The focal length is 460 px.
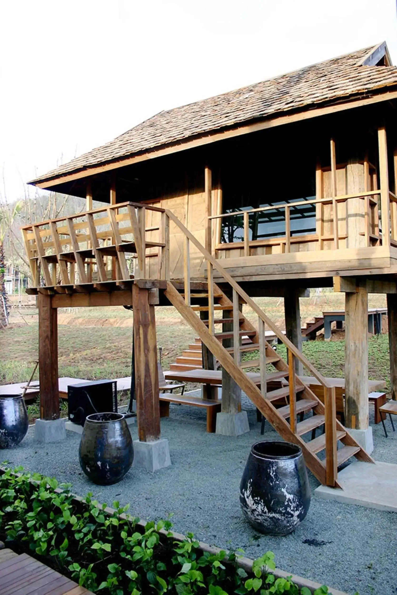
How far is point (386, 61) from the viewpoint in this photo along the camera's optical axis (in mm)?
11250

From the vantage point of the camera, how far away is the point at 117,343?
2177 cm

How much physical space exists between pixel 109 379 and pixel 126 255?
4573 mm

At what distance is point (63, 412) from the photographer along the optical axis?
38.7ft

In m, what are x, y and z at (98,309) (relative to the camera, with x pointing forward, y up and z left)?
(34.66, -0.90, 7.49)

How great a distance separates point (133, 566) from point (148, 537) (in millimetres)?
273

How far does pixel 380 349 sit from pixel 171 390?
9195mm

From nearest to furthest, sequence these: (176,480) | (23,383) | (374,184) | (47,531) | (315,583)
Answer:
(315,583), (47,531), (176,480), (374,184), (23,383)

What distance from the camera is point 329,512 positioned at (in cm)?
530

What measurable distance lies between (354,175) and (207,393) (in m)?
5.83

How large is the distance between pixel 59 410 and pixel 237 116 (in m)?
6.26

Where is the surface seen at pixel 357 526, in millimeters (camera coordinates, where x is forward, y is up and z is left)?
(4938, -2449, -1701)

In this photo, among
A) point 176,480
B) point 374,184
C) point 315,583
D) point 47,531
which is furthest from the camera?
point 374,184

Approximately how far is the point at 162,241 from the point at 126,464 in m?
3.46

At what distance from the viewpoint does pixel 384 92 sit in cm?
638

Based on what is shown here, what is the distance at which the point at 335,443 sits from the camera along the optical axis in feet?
19.0

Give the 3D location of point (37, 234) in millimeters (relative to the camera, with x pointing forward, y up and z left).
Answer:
(8430, 1158, 2939)

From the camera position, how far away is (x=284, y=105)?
724cm

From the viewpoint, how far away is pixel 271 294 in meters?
9.66

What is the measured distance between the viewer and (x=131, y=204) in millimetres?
6648

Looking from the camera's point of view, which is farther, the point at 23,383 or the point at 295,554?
the point at 23,383

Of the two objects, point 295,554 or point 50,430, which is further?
point 50,430

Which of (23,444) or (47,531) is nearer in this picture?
(47,531)
